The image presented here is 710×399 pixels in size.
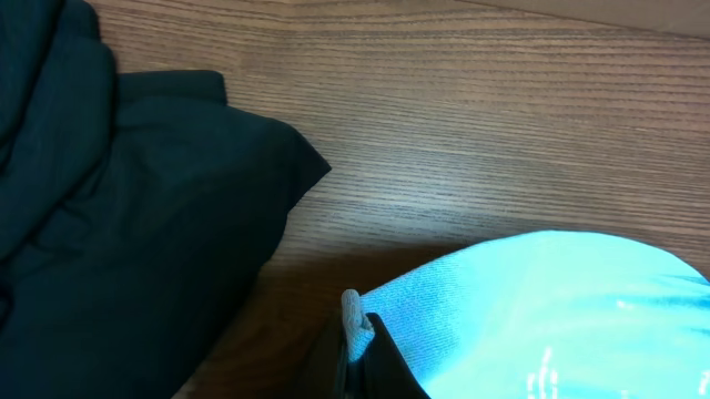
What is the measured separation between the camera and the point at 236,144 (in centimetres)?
24.1

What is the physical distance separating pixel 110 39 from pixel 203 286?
188 mm

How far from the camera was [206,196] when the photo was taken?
235mm

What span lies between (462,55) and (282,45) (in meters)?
0.135

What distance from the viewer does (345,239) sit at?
9.95 inches

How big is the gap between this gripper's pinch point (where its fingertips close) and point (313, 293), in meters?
0.157

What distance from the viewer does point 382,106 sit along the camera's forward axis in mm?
265

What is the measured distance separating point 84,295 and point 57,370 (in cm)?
4.6

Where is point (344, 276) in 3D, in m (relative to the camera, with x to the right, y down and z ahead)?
(-0.008, 0.053, 0.250)

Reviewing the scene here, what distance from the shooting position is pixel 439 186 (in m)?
0.262

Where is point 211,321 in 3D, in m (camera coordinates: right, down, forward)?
(-0.093, 0.079, 0.231)

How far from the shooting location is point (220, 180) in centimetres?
23.7

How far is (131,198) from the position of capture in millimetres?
227

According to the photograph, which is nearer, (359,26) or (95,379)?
(95,379)

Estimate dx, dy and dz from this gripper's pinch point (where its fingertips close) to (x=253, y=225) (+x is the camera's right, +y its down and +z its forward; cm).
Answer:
(-6.6, -1.7, 14.2)

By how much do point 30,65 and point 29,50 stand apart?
0.011 m

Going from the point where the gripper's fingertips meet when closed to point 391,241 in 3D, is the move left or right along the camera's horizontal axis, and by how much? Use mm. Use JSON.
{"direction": "right", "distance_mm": 26}

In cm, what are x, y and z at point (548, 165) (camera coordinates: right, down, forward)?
(14.6, -2.6, 27.1)

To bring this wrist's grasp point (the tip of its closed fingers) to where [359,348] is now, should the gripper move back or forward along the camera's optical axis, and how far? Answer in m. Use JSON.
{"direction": "back", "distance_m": 0.020}

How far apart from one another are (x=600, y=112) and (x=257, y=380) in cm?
32.1

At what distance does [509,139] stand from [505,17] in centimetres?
9.8

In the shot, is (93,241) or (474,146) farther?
(474,146)

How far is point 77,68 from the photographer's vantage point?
233mm

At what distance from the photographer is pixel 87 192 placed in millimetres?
225
